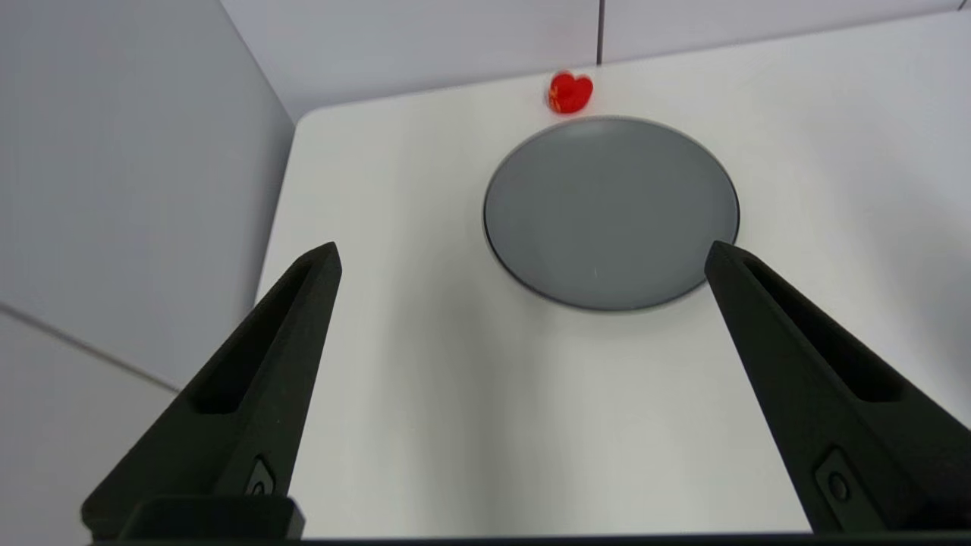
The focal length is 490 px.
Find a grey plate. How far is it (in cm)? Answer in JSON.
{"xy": [611, 199], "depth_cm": 46.5}
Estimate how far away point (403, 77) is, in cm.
59.3
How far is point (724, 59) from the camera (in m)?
0.559
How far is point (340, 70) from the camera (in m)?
0.582
